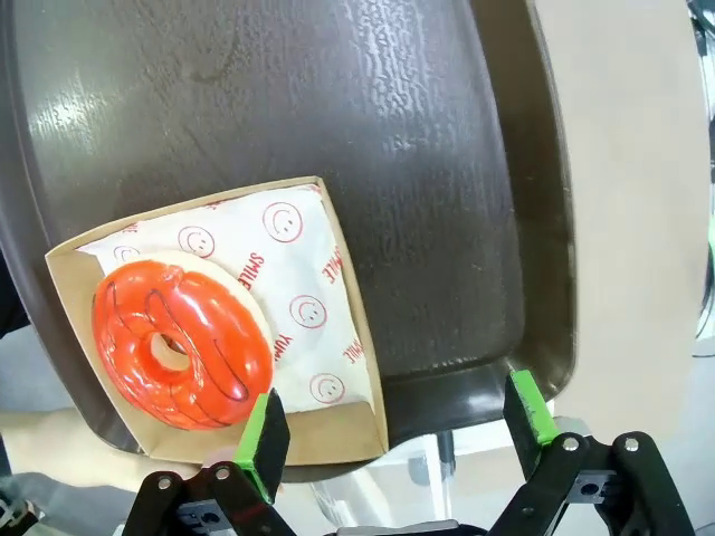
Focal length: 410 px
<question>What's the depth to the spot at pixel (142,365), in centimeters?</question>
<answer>17 centimeters</answer>
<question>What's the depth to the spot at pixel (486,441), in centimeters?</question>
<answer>46 centimeters</answer>
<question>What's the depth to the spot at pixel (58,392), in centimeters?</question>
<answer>169 centimeters</answer>
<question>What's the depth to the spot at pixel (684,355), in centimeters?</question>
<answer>43 centimeters</answer>
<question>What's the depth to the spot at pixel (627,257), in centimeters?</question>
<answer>38 centimeters</answer>
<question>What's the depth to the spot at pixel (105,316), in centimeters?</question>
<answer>16 centimeters</answer>
